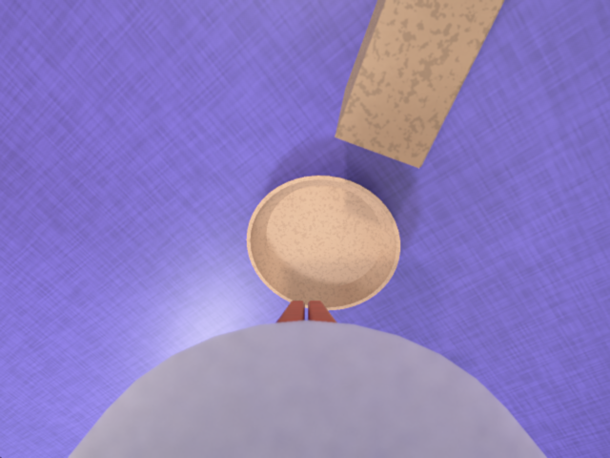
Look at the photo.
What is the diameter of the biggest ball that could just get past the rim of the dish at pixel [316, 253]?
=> 7.2 centimetres
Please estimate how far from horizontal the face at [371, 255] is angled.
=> 0 deg
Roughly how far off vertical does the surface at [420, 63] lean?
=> 90 deg
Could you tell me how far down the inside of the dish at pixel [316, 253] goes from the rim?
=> 1.0 centimetres
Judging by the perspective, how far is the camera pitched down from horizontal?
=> 62 deg
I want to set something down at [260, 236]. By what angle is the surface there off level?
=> 52 deg
